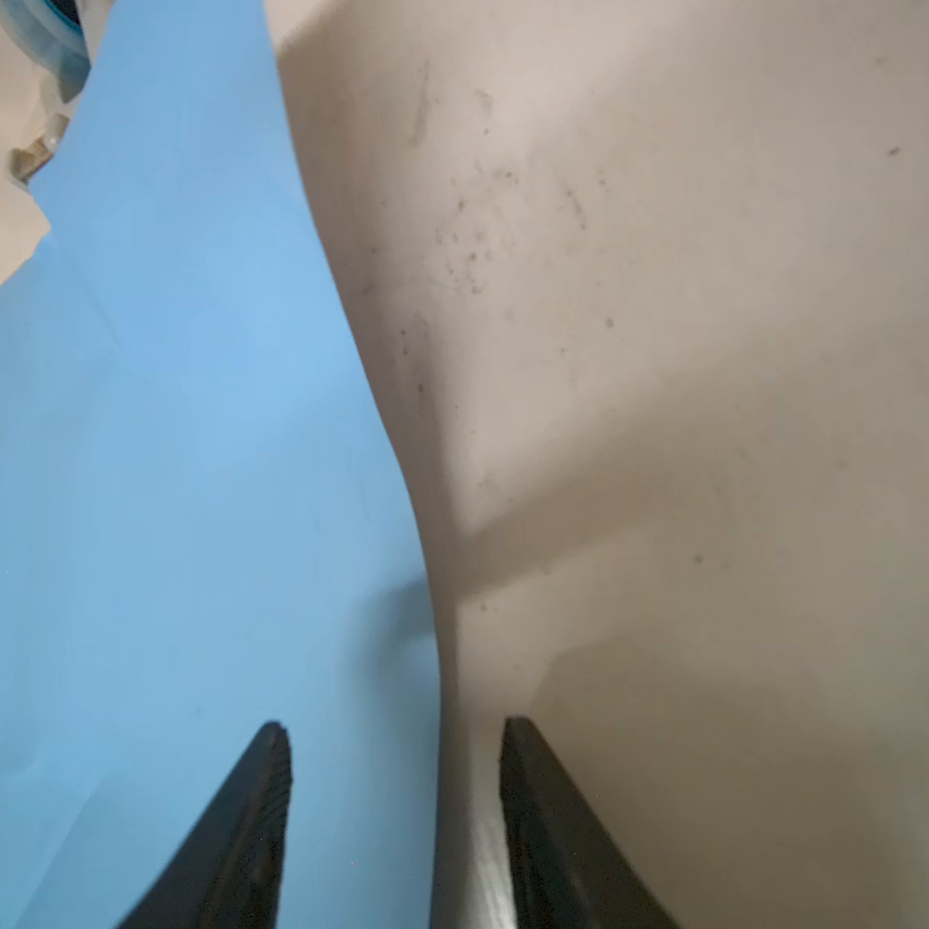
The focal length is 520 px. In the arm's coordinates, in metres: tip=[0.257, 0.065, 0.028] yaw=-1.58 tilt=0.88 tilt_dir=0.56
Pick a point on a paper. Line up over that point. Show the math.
Paper: pixel (125, 569)
Where the gripper would land: (437, 727)
Offset right in the image ~ -0.105 m
Offset up in the image ~ 0.032 m
Image right, in the arm's axes = (cos(yaw), sin(yaw)) = (cos(-1.58), sin(-1.58)) = (-0.009, -1.000)
Image up, in the arm's axes = (-sin(yaw), cos(yaw)) = (1.000, -0.009)
Move = offset right * image right + offset up * image up = -0.105 * (-0.009, -1.000) + 0.032 * (1.000, -0.009) = (0.033, 0.105) m
New position = tip + move = (0.257, 0.065) + (0.033, 0.105) = (0.290, 0.170) m
Distance to move = sqrt(0.033**2 + 0.105**2) = 0.110 m
Lined up to begin with (within 0.02 m)? 0.110 >= 0.02, so no
